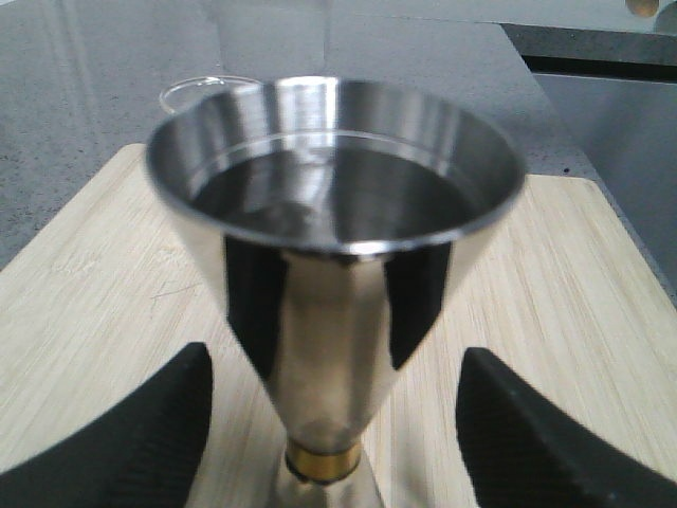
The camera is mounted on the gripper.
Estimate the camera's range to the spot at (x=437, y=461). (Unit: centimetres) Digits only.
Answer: 15.8
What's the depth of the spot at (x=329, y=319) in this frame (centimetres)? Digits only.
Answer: 6.3
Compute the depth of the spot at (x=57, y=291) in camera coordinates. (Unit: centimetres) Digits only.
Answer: 21.1
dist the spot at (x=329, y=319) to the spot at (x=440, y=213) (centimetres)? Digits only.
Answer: 2.8
